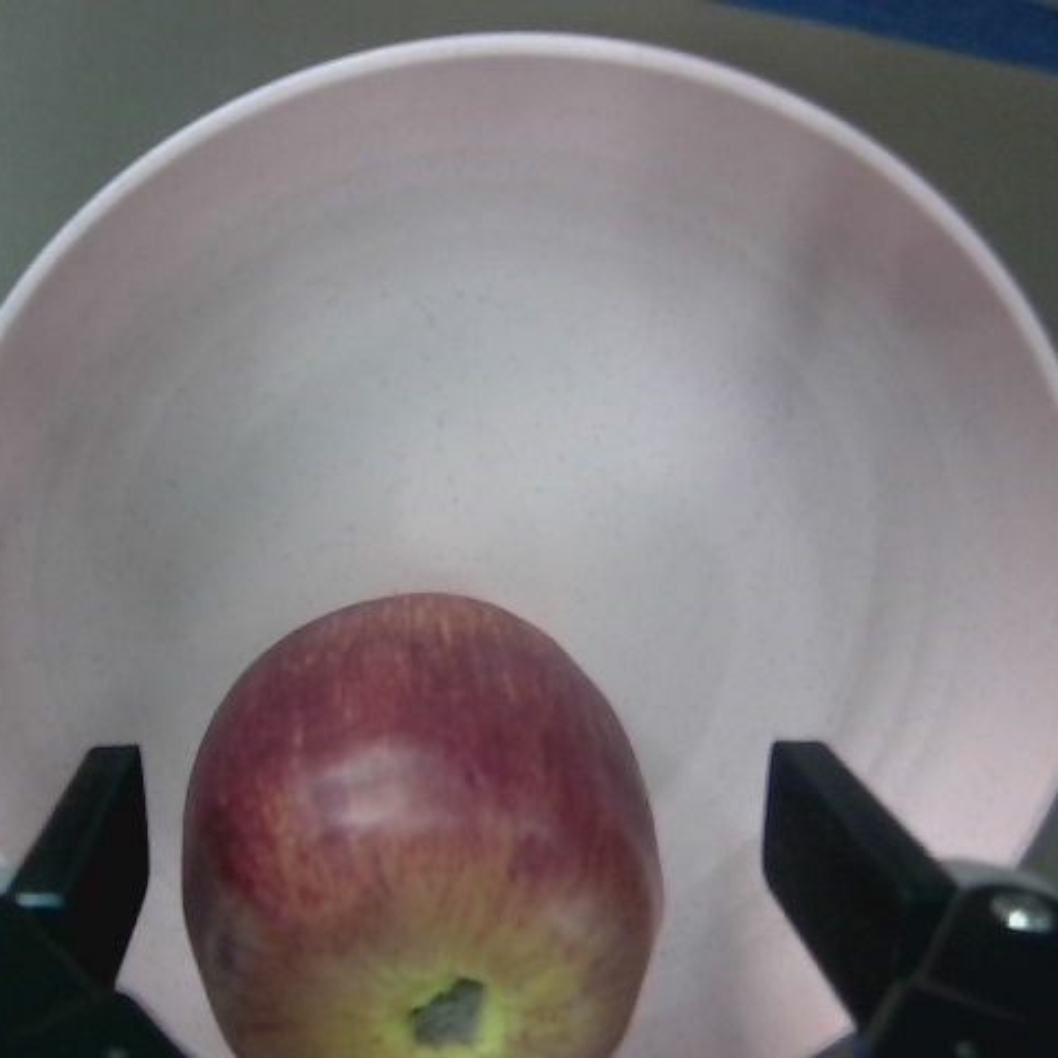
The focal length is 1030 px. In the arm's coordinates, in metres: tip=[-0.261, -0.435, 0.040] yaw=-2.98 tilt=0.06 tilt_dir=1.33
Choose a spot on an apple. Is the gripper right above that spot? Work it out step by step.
Apple: pixel (419, 849)
Where the gripper would land: (451, 775)
Offset right in the image ≈ -0.004 m
Offset up in the image ≈ 0.005 m, ignoring height (the point only appears below the landing spot because of the viewpoint)
Image right, in the arm's axes = (cos(yaw), sin(yaw)) = (cos(-2.98), sin(-2.98)) = (-0.987, -0.161)
Image up, in the arm's axes = (-sin(yaw), cos(yaw)) = (0.161, -0.987)
Move = offset right * image right + offset up * image up = -0.004 * (-0.987, -0.161) + 0.005 * (0.161, -0.987) = (0.005, -0.004) m
Goal = tip + move = (-0.261, -0.435) + (0.005, -0.004) = (-0.256, -0.439) m
Distance to move = sqrt(0.005^2 + (-0.004)^2) = 0.006 m
Lined up (within 0.02 m)? 0.006 < 0.02, so yes
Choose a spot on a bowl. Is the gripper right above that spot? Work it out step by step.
Bowl: pixel (571, 331)
Where the gripper would land: (451, 775)
Offset right in the image ≈ 0.023 m
Offset up in the image ≈ 0.064 m
Image right, in the arm's axes = (cos(yaw), sin(yaw)) = (cos(-2.98), sin(-2.98)) = (-0.987, -0.161)
Image up, in the arm's axes = (-sin(yaw), cos(yaw)) = (0.161, -0.987)
Move = offset right * image right + offset up * image up = 0.023 * (-0.987, -0.161) + 0.064 * (0.161, -0.987) = (-0.012, -0.067) m
Goal = tip + move = (-0.261, -0.435) + (-0.012, -0.067) = (-0.273, -0.502) m
Distance to move = sqrt((-0.012)^2 + (-0.067)^2) = 0.068 m
Lined up (within 0.02 m)? 0.068 >= 0.02, so no
